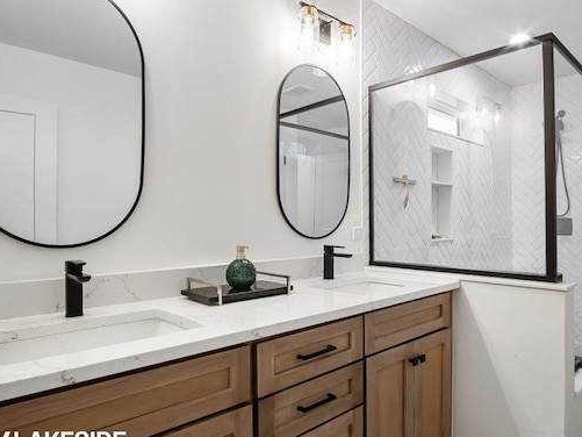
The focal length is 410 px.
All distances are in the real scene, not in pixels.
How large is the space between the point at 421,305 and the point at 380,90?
1363mm

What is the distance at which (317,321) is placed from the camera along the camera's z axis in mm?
1284

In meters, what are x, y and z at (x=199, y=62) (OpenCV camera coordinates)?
(-0.38, -0.65, 1.75)

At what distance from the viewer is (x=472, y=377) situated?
184 cm

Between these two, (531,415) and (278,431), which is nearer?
(278,431)

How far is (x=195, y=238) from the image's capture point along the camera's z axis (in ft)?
5.61

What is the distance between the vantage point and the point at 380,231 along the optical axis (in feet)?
8.07

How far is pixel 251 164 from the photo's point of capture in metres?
1.90

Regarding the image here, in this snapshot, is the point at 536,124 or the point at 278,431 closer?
the point at 278,431

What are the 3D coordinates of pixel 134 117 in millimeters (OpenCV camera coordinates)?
(-573, -368, 1564)

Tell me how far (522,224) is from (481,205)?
737mm

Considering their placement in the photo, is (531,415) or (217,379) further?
(531,415)

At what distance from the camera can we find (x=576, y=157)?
2.41 m

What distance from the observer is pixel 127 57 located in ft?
5.11

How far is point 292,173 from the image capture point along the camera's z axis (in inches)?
81.2

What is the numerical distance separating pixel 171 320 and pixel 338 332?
1.80 ft

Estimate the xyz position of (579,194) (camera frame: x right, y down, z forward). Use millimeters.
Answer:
(1856, -153, 2522)

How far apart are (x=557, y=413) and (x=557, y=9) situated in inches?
93.8

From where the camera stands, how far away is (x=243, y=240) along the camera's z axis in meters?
1.86

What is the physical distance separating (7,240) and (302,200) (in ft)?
4.01

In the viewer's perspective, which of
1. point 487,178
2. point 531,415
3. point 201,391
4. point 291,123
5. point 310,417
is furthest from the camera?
point 487,178

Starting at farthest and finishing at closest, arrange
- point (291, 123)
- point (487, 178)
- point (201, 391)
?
point (487, 178), point (291, 123), point (201, 391)

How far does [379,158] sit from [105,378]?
1985mm
